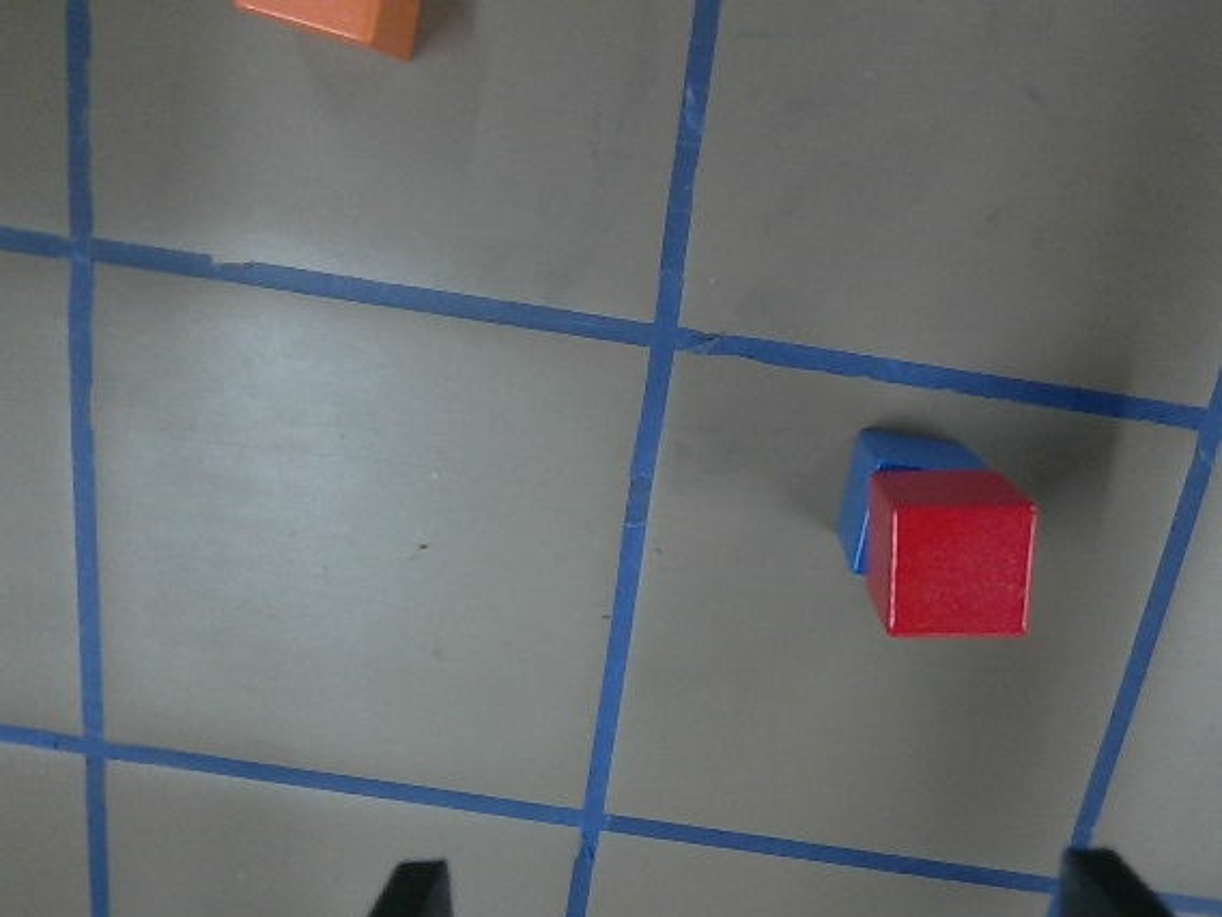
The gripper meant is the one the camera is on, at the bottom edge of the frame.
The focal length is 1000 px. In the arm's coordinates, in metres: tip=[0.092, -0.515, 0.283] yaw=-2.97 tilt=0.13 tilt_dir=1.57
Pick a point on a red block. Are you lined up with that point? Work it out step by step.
Red block: at (951, 532)
Going straight down, the gripper lands at: (717, 492)
Error right in the image ≈ 0.078 m
Error up in the image ≈ 0.006 m (measured parallel to the ground, though from here the point appears below the landing spot)
Image right, in the arm's axes = (cos(yaw), sin(yaw)) = (cos(-2.97), sin(-2.97)) = (-0.985, -0.171)
Image up, in the arm's axes = (-sin(yaw), cos(yaw)) = (0.171, -0.985)
Move = error right × image right + error up × image up = 0.078 × (-0.985, -0.171) + 0.006 × (0.171, -0.985) = (-0.076, -0.019) m
Goal = tip + move = (0.092, -0.515) + (-0.076, -0.019) = (0.016, -0.534) m
Length of the move = √((-0.076)² + (-0.019)²) = 0.078 m
Lined up (within 0.02 m)? 0.078 ≥ 0.02, so no
